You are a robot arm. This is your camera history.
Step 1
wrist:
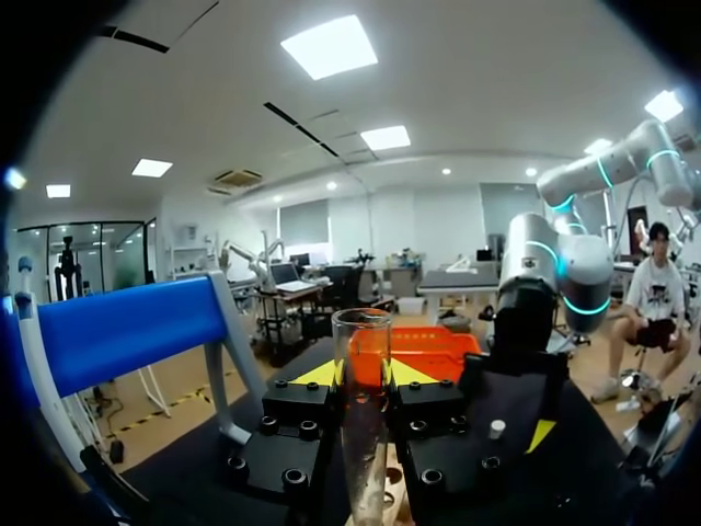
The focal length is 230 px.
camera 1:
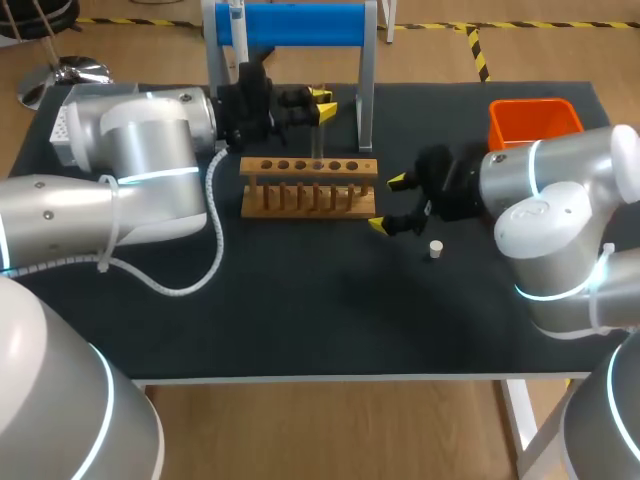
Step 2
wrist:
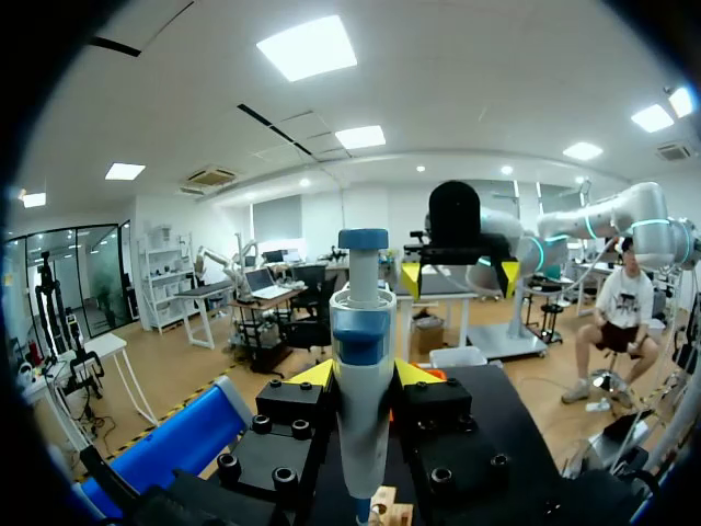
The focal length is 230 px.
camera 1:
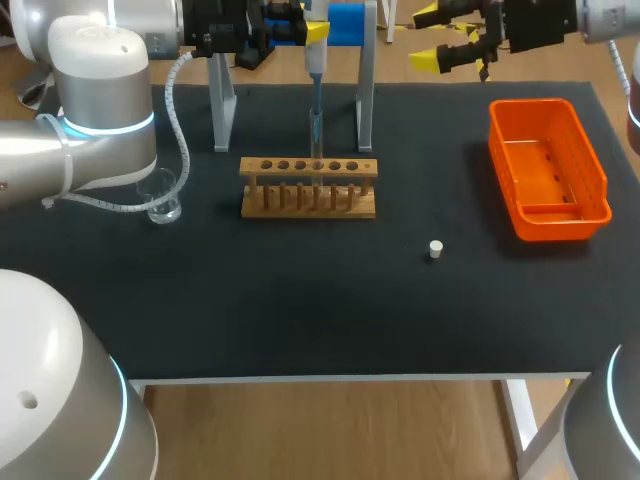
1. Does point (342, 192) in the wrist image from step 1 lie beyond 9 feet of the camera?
yes
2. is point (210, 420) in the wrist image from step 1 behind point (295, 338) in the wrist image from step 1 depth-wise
no
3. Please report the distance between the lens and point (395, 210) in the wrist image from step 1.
The camera is 16.5 feet from point (395, 210) in the wrist image from step 1.
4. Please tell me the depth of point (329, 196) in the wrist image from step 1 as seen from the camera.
Estimated at 17.4 feet.
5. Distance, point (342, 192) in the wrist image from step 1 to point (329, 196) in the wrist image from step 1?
approx 1.3 feet
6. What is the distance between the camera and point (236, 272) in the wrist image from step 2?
Maybe 8.1 feet.
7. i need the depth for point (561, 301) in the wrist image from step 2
9.8 feet.
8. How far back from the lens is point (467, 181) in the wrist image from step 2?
I'd estimate 15.5 feet.
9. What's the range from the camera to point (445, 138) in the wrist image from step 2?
9.2 feet from the camera.
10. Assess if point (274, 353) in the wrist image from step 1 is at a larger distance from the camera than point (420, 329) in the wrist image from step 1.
yes
